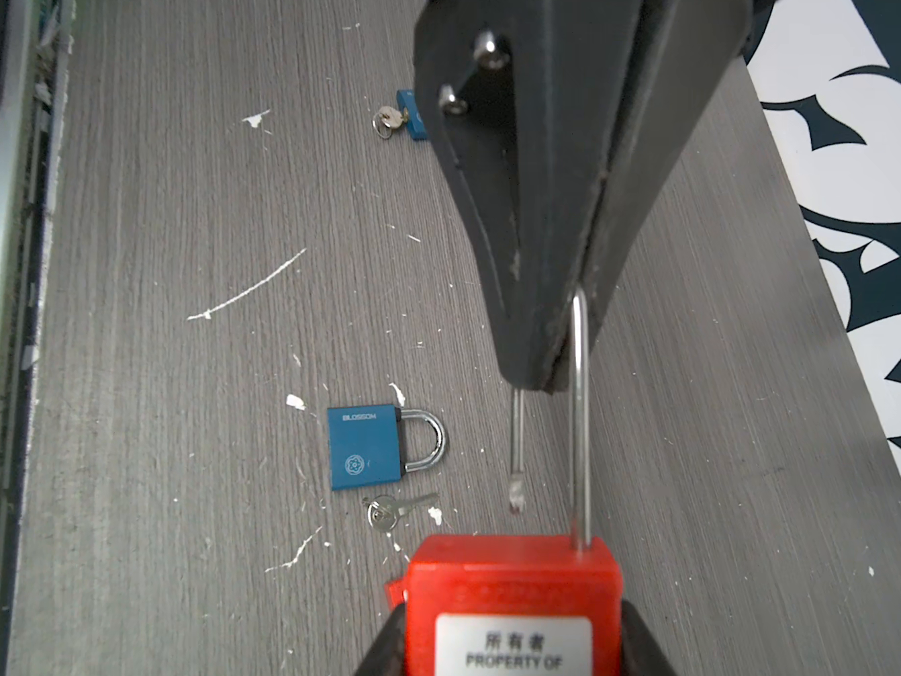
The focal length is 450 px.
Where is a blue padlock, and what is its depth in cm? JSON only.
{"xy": [360, 427], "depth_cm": 26.5}
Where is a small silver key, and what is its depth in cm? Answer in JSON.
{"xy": [387, 509], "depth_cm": 27.1}
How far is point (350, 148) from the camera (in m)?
0.34
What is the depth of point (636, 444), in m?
0.36
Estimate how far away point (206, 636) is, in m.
0.22
